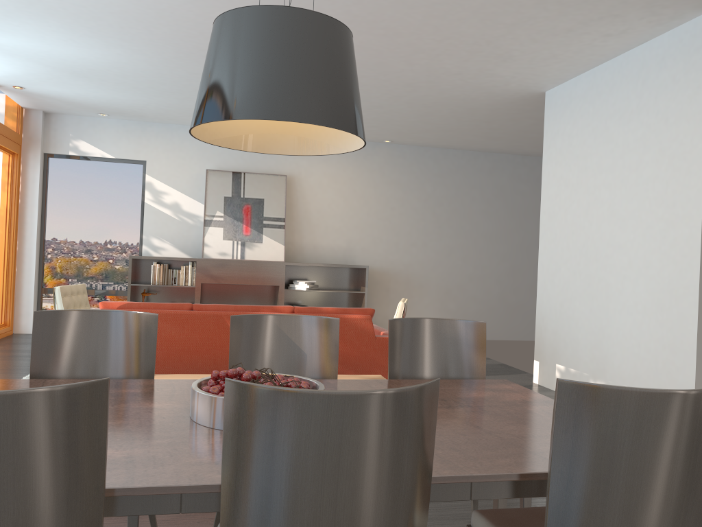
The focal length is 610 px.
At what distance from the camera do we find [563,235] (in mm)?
6124

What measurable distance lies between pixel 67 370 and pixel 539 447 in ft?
6.11

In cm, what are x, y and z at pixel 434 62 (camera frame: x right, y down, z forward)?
(80, -186, 578)

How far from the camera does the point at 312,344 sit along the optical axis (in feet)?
8.94

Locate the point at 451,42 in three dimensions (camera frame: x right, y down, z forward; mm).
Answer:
(867, -1863, 5249)

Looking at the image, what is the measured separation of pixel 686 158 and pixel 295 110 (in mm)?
3921

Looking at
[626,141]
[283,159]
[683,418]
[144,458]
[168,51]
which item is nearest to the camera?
[683,418]

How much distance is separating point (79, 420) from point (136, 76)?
6278 millimetres

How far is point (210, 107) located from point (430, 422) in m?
1.08

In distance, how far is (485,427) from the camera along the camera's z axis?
1935 millimetres

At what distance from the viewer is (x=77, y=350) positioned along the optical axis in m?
2.52

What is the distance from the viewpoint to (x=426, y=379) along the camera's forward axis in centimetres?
285

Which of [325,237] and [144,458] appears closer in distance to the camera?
[144,458]

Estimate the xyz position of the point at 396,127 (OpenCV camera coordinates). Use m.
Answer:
(0.65, -1.86, 8.67)

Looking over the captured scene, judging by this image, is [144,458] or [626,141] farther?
[626,141]

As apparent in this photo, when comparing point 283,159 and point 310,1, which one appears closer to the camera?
point 310,1

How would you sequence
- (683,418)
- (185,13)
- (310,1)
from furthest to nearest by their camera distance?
(185,13) > (310,1) > (683,418)

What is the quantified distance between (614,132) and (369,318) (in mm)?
2794

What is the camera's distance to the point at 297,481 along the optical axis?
120 centimetres

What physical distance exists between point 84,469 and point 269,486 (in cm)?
36

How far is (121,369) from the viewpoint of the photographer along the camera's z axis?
2.55 metres

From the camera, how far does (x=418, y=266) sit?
9.95m

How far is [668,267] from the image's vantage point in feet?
15.4
